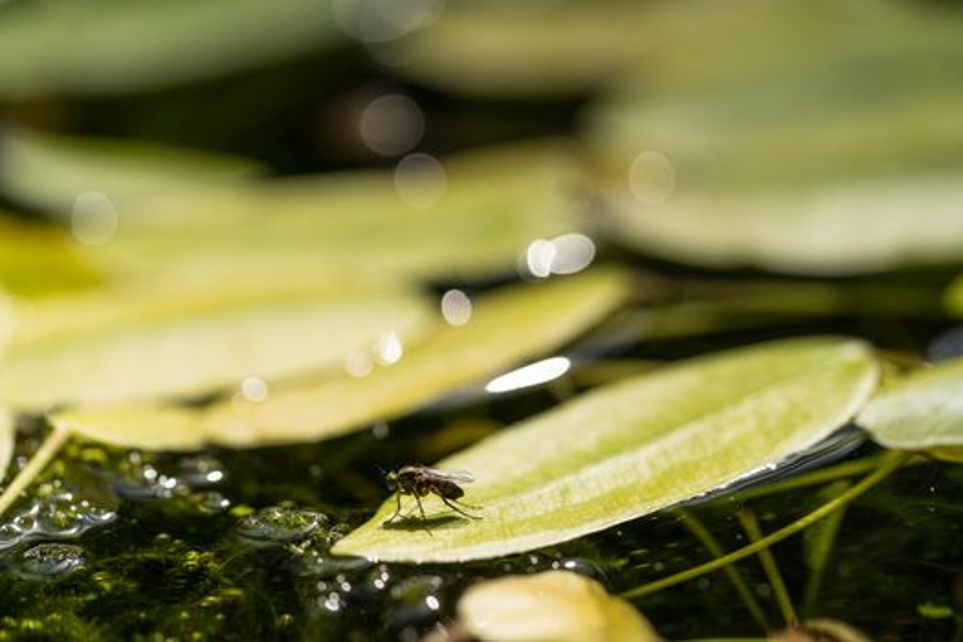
the floating leaf located at x=320, y=211 z distance from camera - 0.20 m
depth reading for the thin plant stem located at x=776, y=534 - 0.14 m
depth reading for the yellowish-green leaf located at x=384, y=387 - 0.16 m
